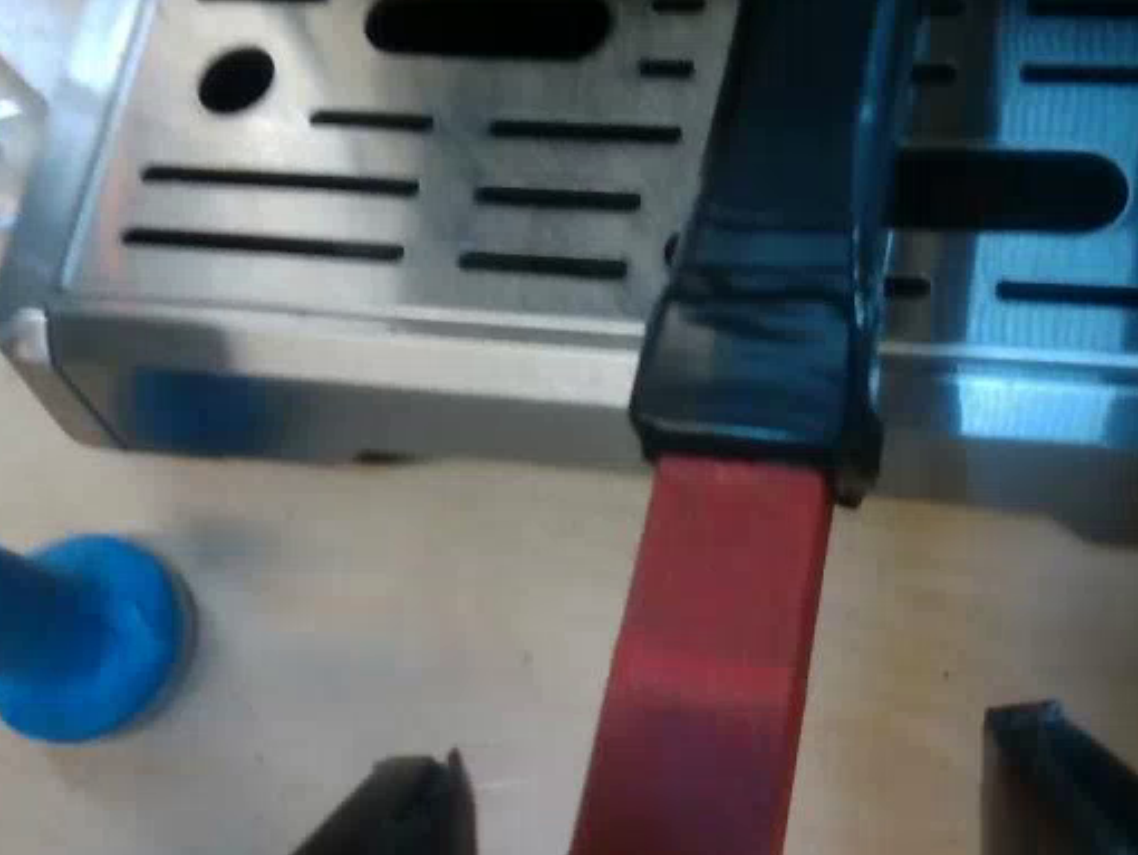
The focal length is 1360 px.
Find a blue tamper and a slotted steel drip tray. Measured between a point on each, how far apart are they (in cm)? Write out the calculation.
Blue tamper: at (68, 632), depth ≈ 30.5 cm
Slotted steel drip tray: at (413, 208), depth ≈ 29.0 cm
Difference in the image plane ≈ 12.1 cm
Depth difference = 30.5 − 29.0 = 1.5 cm
Straight-line distance = √(difference in the image plane² + depth difference²) = √(12.1² + 1.5²) = 12.2 cm
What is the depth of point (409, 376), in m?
0.28
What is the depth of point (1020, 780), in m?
0.11
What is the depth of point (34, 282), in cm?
30.3
